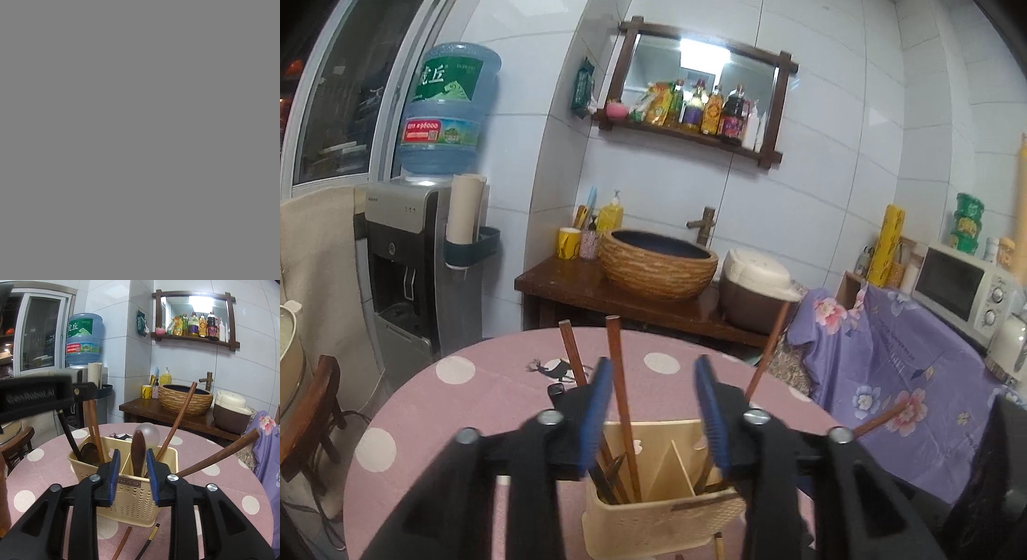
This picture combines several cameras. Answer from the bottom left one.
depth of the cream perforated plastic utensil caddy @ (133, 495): 0.151m
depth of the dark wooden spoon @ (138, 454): 0.129m
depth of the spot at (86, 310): 0.817m
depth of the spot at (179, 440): 0.508m
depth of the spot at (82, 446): 0.178m
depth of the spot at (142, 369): 1.044m
